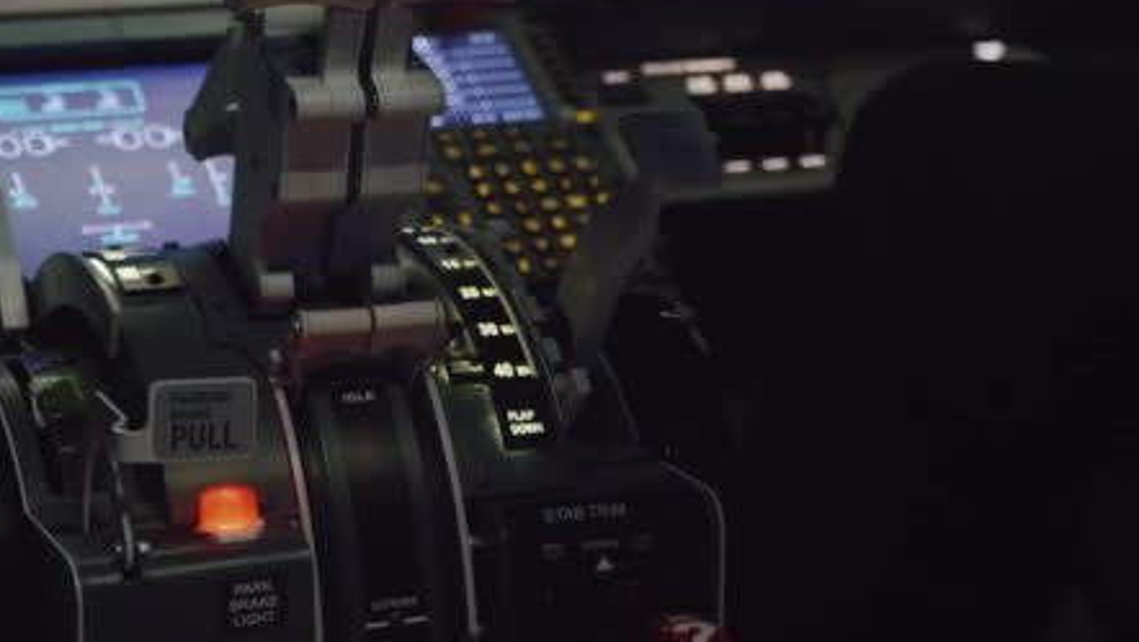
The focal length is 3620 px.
Is the pull label or is point (764, 197) the farther one from the camera?
=> point (764, 197)
How much distance separates the camera from point (965, 357) in centimetres?
=> 134cm
The pull label at (204, 418) to point (86, 39), how far in centimetres?
=> 86cm
